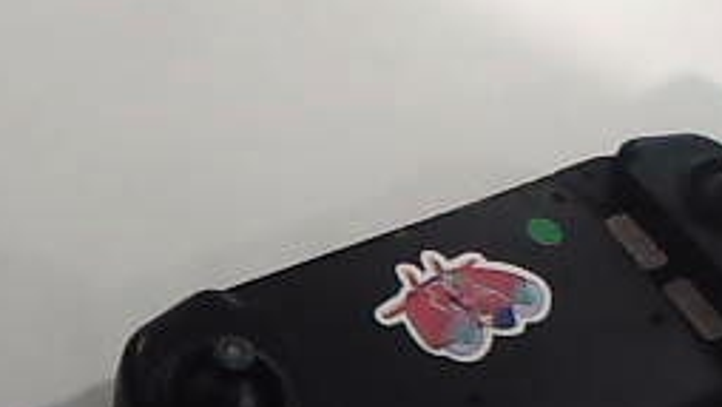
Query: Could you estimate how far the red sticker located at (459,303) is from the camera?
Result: Roughly 35.1 cm.
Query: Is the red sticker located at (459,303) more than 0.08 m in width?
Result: No.
